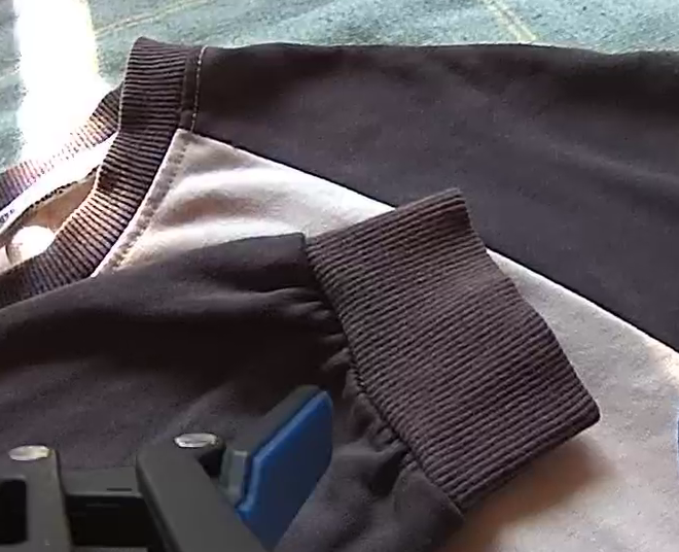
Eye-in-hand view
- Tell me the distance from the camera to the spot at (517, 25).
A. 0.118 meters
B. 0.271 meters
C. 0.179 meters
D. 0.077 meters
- B
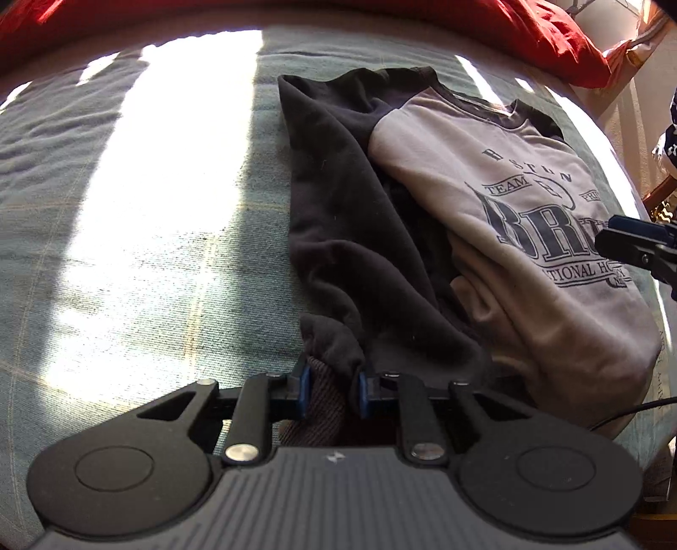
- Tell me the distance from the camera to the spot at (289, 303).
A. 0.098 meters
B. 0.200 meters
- B
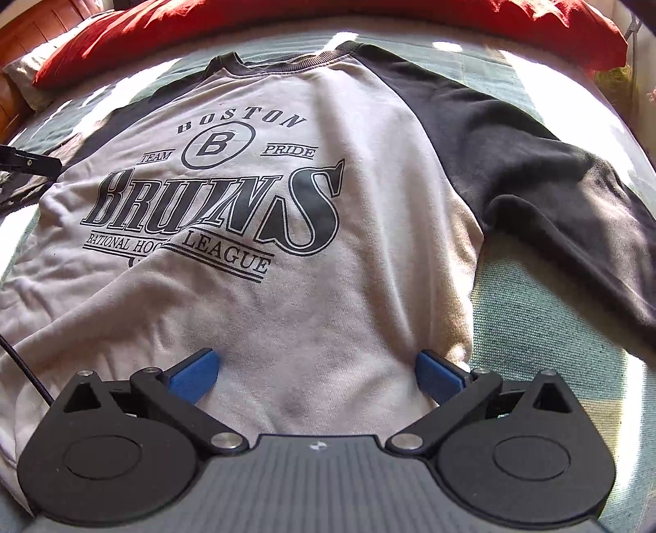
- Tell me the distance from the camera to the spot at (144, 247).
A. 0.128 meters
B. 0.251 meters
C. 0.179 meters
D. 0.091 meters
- C
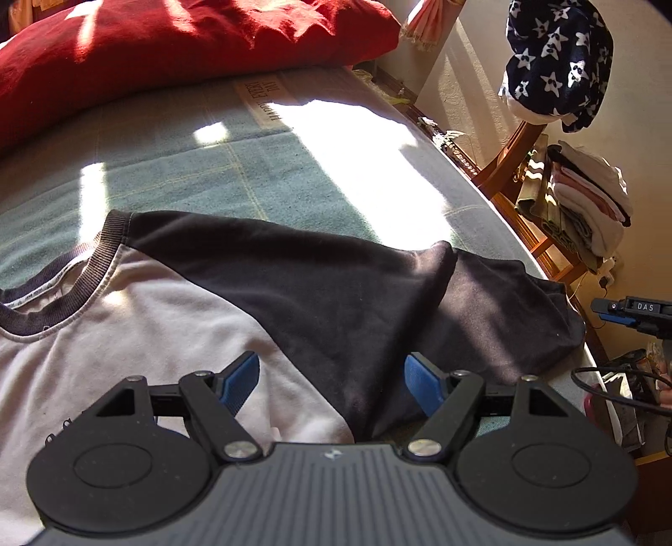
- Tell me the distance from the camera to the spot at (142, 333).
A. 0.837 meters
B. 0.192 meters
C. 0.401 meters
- B
